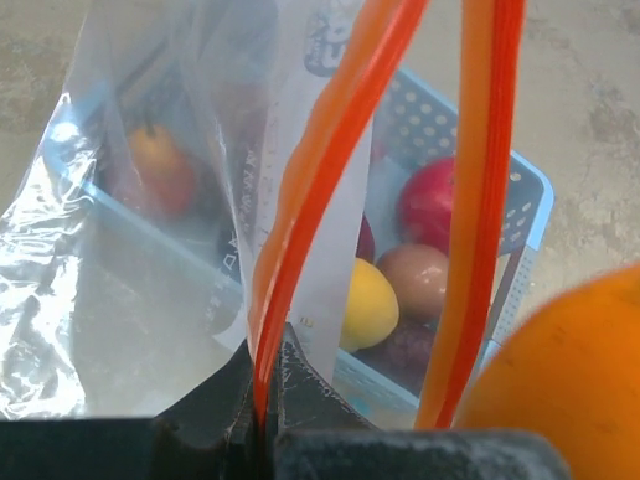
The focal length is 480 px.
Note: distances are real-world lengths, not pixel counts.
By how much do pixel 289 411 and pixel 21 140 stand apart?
13.14 inches

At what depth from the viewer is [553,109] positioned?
1.750 ft

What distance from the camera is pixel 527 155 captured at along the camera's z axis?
0.497 m

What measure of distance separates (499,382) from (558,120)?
54.4 cm

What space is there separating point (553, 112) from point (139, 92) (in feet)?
1.406

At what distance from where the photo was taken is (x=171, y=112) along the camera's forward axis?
1.099 ft

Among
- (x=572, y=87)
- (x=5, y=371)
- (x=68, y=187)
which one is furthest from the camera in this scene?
(x=572, y=87)

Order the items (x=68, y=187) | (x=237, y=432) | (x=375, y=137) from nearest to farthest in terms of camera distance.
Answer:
1. (x=237, y=432)
2. (x=68, y=187)
3. (x=375, y=137)

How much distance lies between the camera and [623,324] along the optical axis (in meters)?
0.054

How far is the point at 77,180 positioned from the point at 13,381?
0.136 m

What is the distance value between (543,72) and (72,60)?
1.565 ft

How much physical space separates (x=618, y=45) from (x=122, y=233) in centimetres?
62.9

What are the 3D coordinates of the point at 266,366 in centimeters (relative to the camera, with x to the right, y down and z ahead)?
(-1.2, 2.7, 10.2)

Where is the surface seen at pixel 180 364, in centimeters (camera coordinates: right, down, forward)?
(-9.3, 8.3, 31.5)

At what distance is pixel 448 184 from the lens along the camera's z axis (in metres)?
0.356

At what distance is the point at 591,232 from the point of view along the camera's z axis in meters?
0.495

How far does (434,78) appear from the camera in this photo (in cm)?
48.5

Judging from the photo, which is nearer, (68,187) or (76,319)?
(76,319)

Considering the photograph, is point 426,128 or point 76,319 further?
point 426,128

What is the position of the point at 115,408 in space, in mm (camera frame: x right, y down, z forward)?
(-128, 106, 294)

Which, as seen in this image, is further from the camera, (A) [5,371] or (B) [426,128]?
(B) [426,128]

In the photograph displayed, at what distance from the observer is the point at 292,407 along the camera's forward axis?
82mm

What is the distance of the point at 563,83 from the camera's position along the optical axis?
0.554 m
